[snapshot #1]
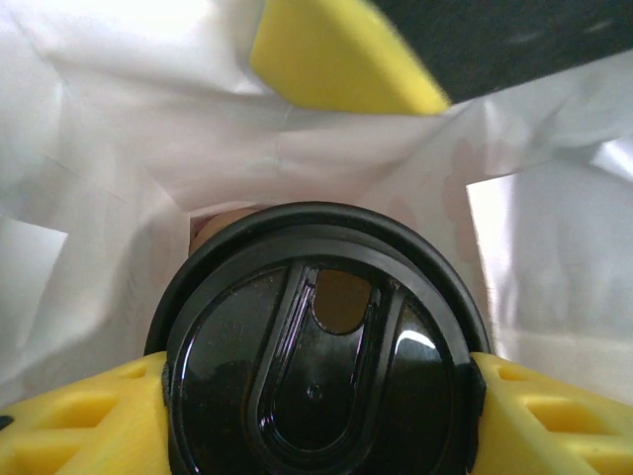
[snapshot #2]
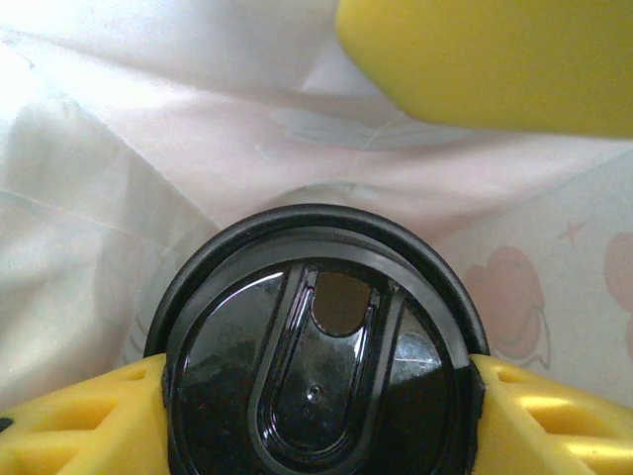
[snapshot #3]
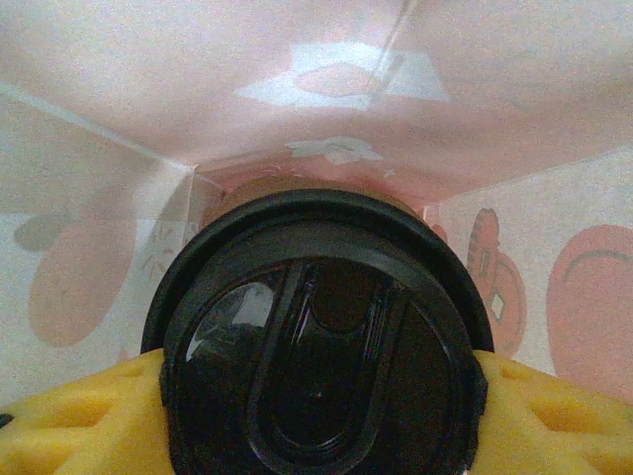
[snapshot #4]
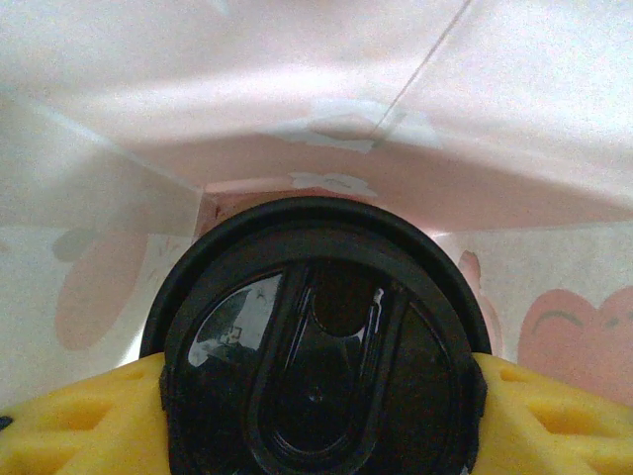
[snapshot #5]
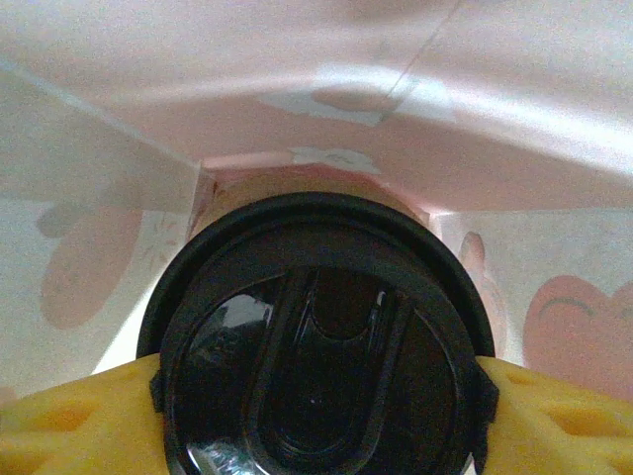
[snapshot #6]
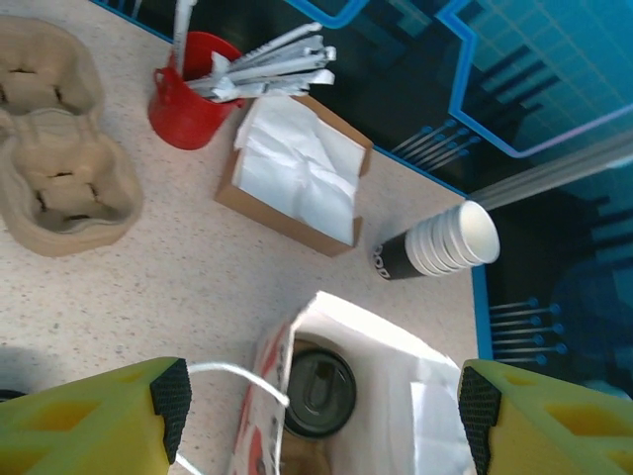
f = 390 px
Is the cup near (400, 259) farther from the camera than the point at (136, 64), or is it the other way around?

the cup near (400, 259)

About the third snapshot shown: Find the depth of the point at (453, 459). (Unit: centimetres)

8.0 centimeters

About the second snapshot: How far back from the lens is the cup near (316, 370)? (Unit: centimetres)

8.4 centimeters

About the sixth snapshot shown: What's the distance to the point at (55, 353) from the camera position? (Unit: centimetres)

37.2 centimeters

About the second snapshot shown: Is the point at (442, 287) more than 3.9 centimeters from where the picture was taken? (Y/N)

Y

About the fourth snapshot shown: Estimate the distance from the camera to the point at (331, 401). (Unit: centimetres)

8.2 centimeters

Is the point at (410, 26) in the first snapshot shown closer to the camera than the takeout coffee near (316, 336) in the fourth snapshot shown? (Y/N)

Y

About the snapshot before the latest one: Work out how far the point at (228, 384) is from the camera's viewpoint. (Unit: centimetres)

8.2 centimeters

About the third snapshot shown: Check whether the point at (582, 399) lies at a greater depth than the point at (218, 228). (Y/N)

N

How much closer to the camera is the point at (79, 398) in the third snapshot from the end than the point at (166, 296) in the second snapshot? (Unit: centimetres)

2.1 centimeters

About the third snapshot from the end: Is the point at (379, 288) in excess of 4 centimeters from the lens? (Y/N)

Y

